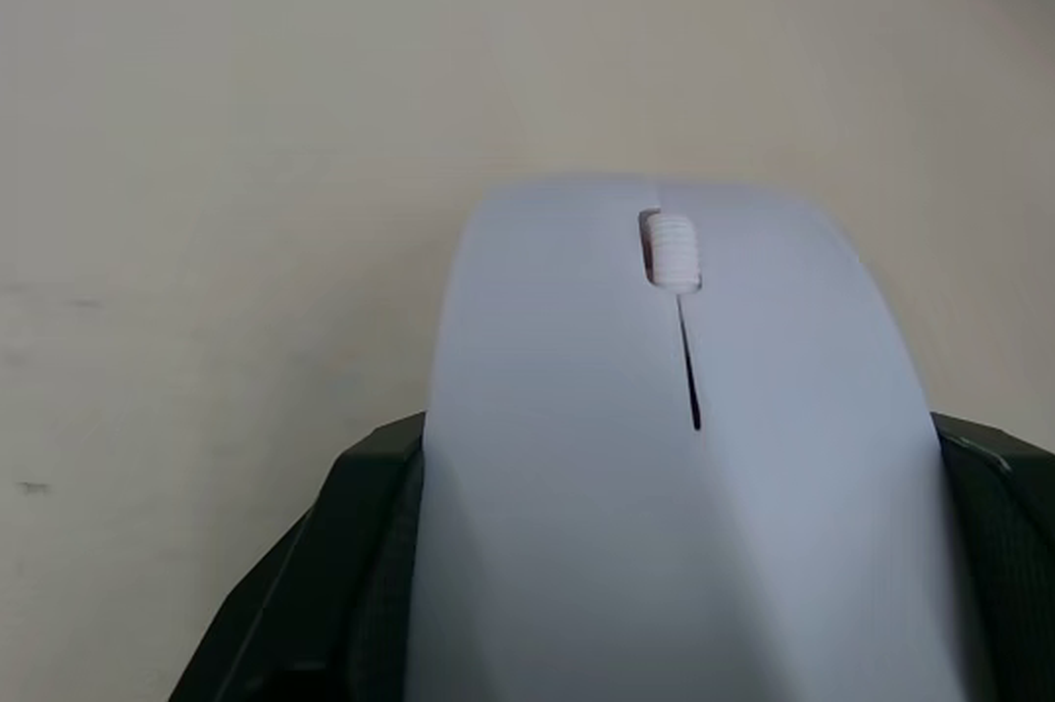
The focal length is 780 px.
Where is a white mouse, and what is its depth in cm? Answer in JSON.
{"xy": [689, 610], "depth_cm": 7.2}
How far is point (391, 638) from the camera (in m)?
0.070
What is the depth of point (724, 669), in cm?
6.9
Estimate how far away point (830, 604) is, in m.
0.074
